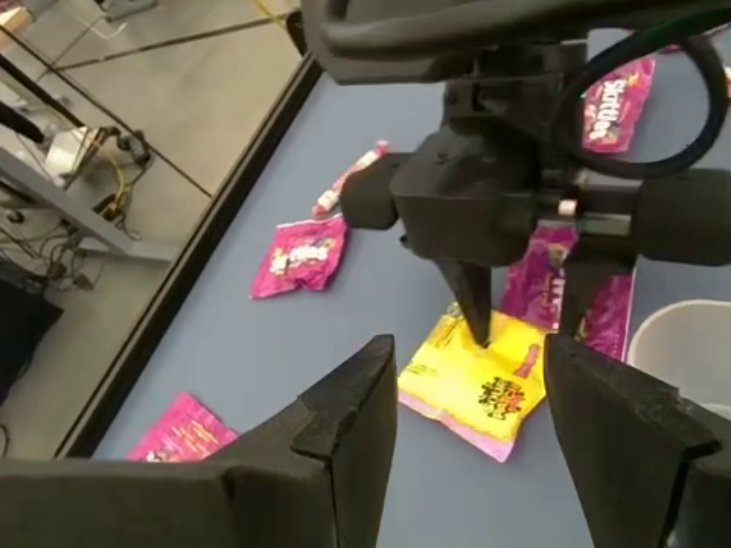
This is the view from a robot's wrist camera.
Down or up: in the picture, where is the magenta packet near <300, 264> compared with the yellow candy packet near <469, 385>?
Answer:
up
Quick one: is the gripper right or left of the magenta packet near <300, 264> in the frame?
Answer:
right
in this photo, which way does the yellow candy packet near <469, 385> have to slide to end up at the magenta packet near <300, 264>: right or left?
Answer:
left
